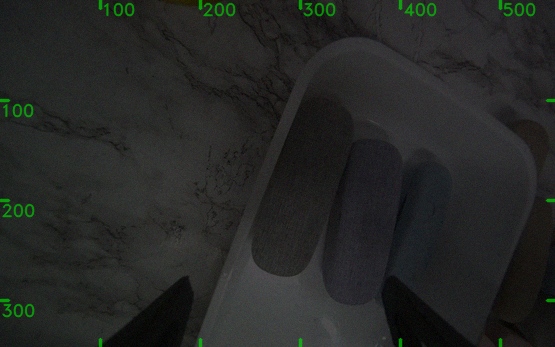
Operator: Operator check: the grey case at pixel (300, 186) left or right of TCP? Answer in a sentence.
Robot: For the grey case at pixel (300, 186), it's right.
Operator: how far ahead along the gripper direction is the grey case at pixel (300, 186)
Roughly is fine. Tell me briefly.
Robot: Roughly 0.08 meters.
